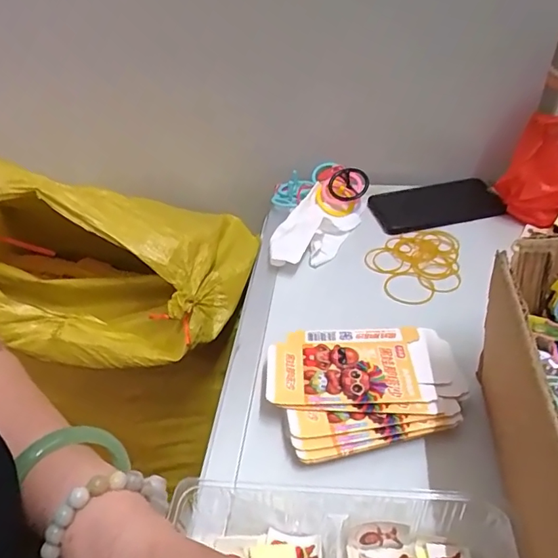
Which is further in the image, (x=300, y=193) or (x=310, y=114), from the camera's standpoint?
(x=300, y=193)

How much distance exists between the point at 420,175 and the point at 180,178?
399mm

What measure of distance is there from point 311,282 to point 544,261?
25.6cm

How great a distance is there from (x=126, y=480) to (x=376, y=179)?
0.554 metres

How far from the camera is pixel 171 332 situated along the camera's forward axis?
1.978ft

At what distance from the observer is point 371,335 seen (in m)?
0.432

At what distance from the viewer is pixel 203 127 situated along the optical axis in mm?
710

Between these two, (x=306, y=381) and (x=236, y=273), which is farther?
(x=236, y=273)

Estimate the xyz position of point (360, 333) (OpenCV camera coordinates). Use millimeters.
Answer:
(73, 49, 433)

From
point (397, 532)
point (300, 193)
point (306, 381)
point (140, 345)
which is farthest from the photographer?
point (300, 193)

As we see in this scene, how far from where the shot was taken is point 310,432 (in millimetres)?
367

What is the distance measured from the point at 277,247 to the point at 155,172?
424 millimetres

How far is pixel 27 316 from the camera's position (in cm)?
58.9

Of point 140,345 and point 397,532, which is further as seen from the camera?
point 140,345

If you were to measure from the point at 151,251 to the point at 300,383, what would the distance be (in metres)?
0.245

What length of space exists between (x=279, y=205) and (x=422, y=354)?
302 millimetres

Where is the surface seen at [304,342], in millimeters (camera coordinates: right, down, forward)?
(22, 56, 431)

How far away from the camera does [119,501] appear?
230mm

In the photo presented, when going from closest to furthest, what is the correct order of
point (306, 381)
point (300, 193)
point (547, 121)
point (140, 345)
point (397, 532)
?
point (397, 532) < point (306, 381) < point (547, 121) < point (140, 345) < point (300, 193)

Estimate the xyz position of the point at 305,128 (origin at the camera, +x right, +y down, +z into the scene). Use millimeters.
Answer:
(34, -189, 618)

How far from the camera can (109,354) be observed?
1.883 feet

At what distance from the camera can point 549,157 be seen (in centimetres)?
51.7

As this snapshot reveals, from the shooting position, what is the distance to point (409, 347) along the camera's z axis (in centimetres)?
42.0
